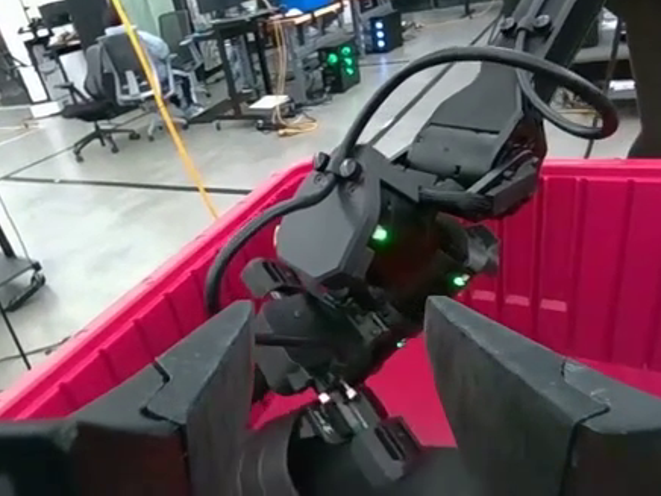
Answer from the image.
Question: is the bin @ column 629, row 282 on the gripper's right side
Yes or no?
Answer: Yes

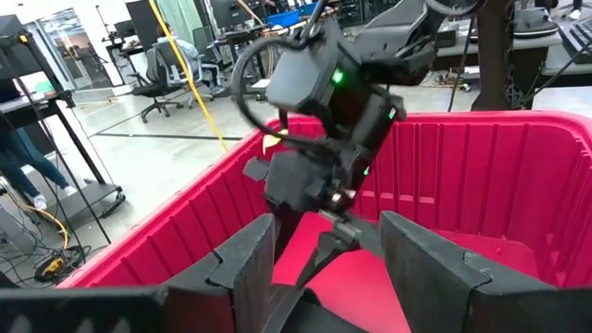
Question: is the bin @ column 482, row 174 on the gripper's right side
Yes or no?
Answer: Yes

